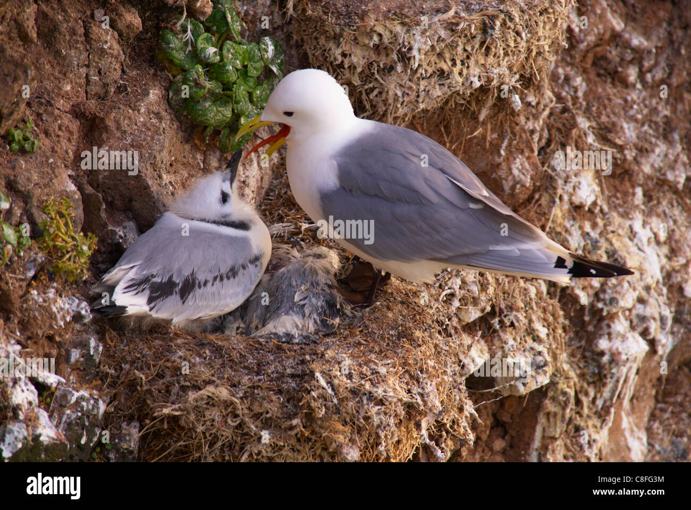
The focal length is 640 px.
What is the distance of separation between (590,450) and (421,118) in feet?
8.93

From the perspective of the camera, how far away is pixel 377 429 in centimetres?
297

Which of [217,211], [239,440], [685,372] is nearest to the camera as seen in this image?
[239,440]

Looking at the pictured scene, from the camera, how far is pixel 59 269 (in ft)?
9.50

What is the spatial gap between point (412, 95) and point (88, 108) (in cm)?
194

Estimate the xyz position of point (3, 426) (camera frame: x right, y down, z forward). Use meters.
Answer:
(-1.29, 0.65, 2.44)

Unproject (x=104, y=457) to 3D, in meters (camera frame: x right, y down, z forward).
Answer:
(-1.07, 0.90, 2.87)

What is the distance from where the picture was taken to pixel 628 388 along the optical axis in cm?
495

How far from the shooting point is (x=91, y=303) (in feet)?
9.98

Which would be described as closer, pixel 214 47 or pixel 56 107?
pixel 56 107

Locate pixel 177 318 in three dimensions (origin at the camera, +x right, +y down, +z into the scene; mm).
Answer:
(-837, 316, 3205)

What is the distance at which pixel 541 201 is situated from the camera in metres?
4.81

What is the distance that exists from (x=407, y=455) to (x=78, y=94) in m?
2.43

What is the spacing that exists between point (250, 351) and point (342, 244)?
76 cm

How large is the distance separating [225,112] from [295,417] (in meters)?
1.83

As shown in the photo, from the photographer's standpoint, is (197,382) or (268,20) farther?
(268,20)

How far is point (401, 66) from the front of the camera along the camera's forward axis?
13.2ft

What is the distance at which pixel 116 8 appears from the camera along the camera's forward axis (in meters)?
3.29

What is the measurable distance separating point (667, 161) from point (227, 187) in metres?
3.70

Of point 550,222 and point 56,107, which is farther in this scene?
point 550,222

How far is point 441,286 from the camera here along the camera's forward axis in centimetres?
418

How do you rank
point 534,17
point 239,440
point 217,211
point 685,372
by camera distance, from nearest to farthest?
point 239,440 < point 217,211 < point 534,17 < point 685,372

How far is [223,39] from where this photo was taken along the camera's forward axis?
3771 mm
